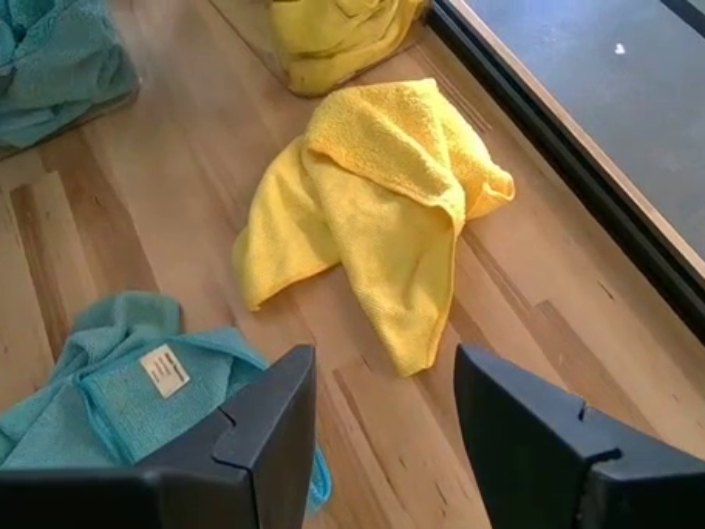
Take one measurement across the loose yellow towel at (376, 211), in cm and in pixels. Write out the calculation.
Physical size ≈ 15.7 cm
Endpoints: (273, 161), (455, 250)
Size in pixels = √((455 − 273)² + (250 − 161)²) = 203 px
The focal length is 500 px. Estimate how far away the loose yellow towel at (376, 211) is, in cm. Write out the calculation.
Distance from the camera = focal length × physical size / size in pixels = 500 × 15.7 / 203 = 38.7 cm
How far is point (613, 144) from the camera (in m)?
1.428
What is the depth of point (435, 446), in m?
0.323
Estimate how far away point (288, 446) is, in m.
0.075
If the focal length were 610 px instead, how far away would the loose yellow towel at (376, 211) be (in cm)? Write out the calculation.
Distance from the camera = focal length × physical size / size in pixels = 610 × 15.7 / 203 = 47.2 cm
